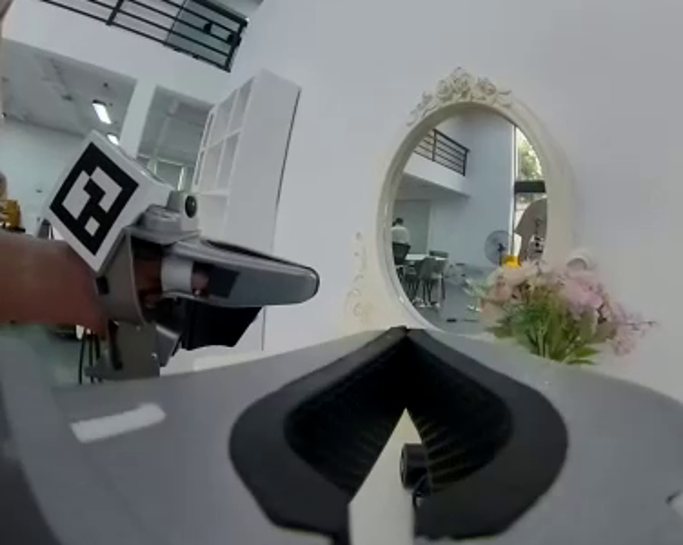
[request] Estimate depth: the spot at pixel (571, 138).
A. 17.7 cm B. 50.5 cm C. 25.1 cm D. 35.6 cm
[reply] D
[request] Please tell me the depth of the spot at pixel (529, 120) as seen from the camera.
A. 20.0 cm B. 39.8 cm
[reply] B
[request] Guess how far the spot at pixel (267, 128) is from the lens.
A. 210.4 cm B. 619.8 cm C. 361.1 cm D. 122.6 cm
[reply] D
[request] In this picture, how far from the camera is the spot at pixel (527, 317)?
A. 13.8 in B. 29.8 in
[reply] A
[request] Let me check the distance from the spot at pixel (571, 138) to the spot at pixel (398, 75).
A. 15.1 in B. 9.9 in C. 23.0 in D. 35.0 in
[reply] C
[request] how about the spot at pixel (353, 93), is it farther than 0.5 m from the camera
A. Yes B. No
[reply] A
